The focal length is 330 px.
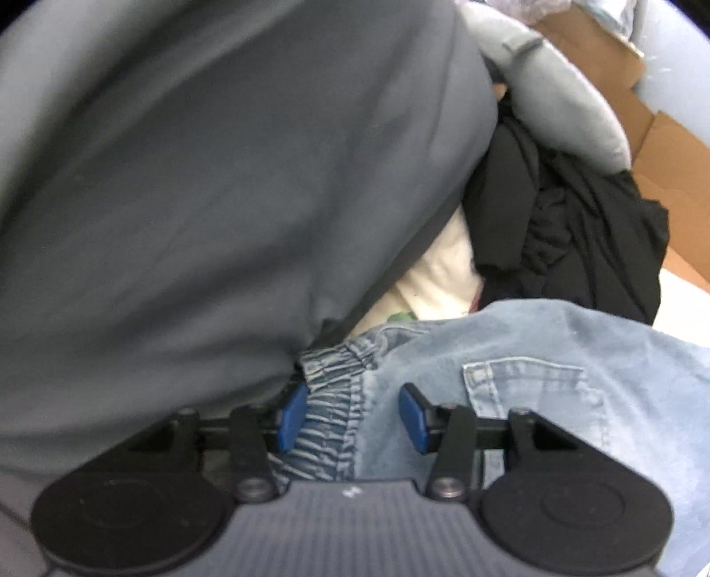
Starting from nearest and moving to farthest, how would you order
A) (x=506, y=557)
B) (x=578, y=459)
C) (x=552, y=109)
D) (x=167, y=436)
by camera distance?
(x=506, y=557)
(x=578, y=459)
(x=167, y=436)
(x=552, y=109)

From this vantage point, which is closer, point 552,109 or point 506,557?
point 506,557

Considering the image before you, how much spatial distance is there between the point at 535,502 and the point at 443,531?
0.020m

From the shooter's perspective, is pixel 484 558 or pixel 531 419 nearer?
pixel 484 558

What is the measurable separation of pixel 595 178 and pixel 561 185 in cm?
3.6

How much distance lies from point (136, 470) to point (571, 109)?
1.109 feet

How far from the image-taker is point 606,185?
0.706ft

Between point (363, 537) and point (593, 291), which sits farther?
point (593, 291)

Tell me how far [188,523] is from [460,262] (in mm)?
221

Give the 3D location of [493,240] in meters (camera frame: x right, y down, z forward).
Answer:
(0.101, -0.044, 0.217)

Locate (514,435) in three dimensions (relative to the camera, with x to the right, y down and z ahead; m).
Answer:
(0.045, 0.036, 0.077)

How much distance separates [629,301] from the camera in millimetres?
215

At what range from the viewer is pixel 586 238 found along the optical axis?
0.219m

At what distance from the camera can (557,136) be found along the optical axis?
22.2 cm

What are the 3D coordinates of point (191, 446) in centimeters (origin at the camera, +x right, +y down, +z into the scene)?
(-4.1, 3.7, 7.3)

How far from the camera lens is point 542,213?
231 millimetres

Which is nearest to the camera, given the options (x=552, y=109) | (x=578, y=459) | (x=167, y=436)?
(x=578, y=459)

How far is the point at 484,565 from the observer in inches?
1.44

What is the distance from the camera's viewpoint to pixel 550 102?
20.3 cm

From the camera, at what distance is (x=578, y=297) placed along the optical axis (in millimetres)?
220

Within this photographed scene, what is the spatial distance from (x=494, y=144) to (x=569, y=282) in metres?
0.125

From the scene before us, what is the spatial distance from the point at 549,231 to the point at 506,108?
133 mm

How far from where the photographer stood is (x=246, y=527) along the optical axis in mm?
46
